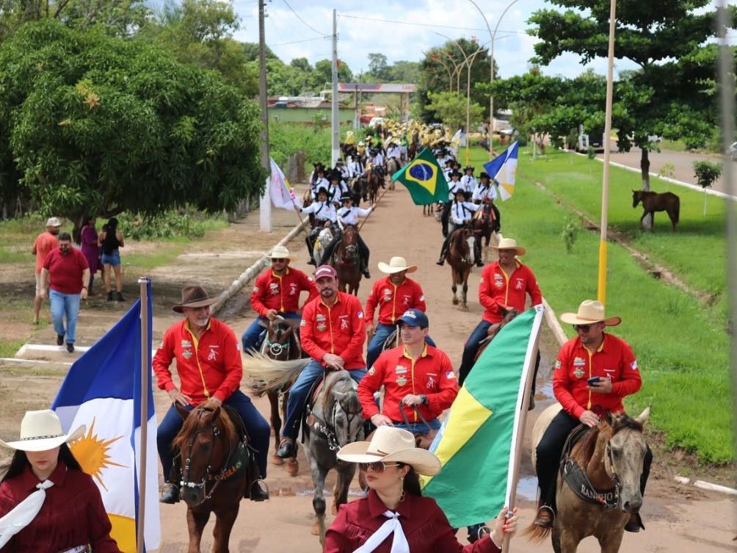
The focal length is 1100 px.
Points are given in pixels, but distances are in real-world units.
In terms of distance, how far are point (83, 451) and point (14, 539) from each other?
172 centimetres

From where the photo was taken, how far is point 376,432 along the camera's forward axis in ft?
17.9

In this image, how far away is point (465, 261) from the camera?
73.2 feet

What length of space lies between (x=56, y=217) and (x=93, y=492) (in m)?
17.9

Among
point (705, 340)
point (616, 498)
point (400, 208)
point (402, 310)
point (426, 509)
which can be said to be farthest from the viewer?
point (400, 208)

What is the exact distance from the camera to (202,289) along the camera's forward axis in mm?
9148

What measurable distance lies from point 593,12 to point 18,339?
73.7ft

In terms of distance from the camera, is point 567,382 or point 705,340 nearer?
point 567,382

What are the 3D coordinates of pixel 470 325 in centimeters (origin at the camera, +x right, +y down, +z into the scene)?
(192, 92, 2049)

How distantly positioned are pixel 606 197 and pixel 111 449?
478 inches

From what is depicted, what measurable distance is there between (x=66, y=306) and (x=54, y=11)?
28.2 meters

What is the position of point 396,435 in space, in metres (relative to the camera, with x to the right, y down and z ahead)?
(0.14, 0.79, 5.43)

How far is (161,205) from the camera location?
74.2 feet

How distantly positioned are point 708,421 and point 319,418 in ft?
18.3

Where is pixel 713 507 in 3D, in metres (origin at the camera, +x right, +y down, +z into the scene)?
(3.52, 2.35, 11.17)

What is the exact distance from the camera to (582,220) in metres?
39.0

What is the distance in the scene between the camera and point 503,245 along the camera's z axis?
12.9m

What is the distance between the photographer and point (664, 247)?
1185 inches

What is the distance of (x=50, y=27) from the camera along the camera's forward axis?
22.2 m

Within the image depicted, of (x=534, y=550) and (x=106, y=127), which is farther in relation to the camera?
(x=106, y=127)

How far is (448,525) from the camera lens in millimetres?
5356

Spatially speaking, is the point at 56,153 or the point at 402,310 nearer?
the point at 402,310

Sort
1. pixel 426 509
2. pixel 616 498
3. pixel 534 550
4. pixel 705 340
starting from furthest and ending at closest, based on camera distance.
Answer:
pixel 705 340, pixel 534 550, pixel 616 498, pixel 426 509
